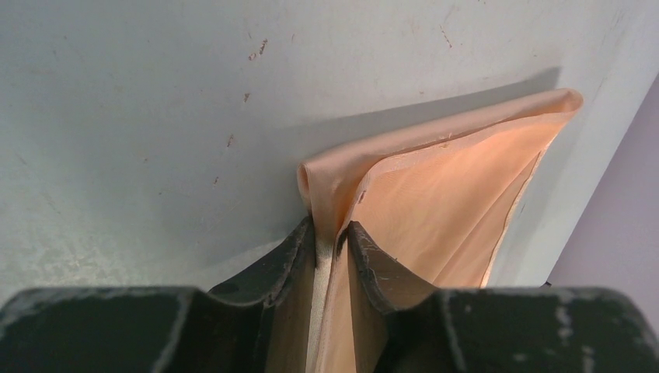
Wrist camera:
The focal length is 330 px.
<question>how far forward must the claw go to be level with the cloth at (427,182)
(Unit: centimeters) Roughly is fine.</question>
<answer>Something like 4 centimeters.</answer>
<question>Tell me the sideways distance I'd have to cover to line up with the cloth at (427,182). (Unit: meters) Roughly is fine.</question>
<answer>0.06 meters right.</answer>
